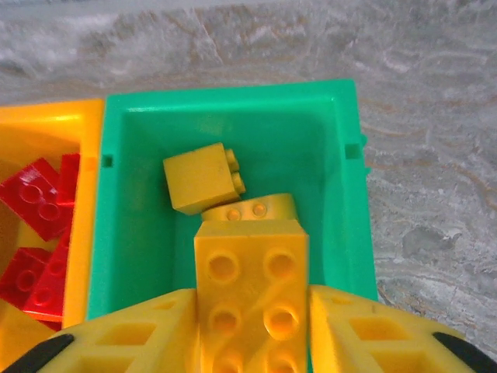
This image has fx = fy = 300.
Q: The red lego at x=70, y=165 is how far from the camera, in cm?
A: 18 cm.
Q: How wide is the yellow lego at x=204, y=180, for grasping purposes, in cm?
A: 4 cm.
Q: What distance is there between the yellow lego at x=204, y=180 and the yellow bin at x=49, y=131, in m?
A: 0.09 m.
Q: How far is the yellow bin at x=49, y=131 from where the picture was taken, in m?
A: 0.17 m.
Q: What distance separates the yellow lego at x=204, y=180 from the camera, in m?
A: 0.18 m.
